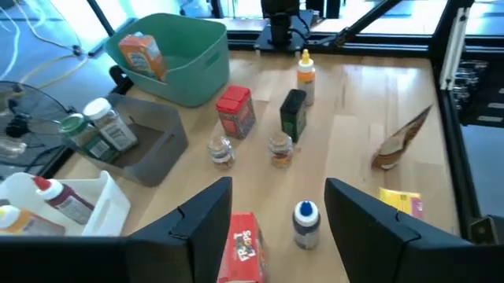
The red box at [244, 256] and the brown packet differ in distance from the gripper's fingertips, and the farther object is the brown packet.
The brown packet, when compared with the blue-capped bottle in the photo, sits on the right.
